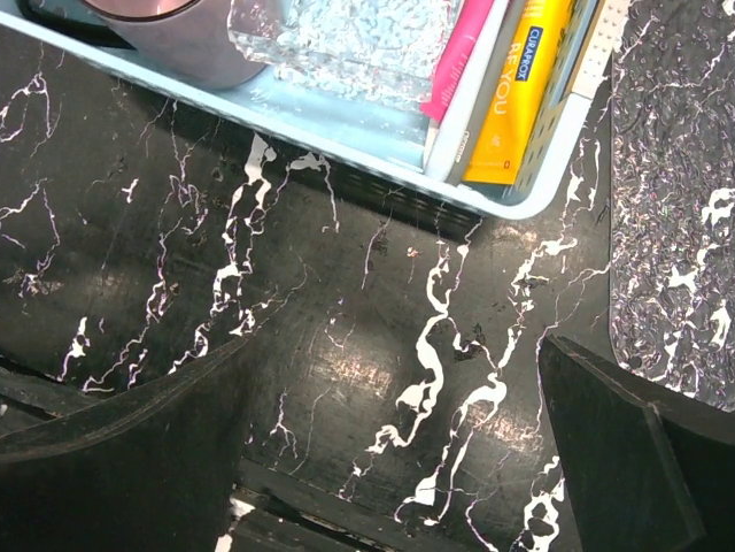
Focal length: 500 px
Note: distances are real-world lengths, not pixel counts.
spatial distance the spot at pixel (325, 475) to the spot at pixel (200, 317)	128 mm
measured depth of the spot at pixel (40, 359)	335 mm
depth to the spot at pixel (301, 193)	318 mm
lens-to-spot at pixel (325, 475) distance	319 mm
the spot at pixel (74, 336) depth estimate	333 mm
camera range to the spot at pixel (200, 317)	325 mm
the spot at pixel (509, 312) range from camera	307 mm
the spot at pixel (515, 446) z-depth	308 mm
